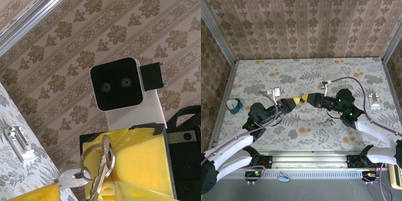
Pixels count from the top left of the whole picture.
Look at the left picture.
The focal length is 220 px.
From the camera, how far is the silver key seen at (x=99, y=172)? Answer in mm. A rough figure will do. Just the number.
108
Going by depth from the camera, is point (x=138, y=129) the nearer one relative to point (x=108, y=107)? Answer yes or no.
yes
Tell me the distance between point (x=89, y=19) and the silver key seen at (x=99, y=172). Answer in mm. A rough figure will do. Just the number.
764
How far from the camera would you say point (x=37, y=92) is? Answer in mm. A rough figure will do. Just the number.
817
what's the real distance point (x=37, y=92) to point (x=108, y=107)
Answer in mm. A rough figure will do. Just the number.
667
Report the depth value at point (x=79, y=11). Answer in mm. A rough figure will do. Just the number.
808
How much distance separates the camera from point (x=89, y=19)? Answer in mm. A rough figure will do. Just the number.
800
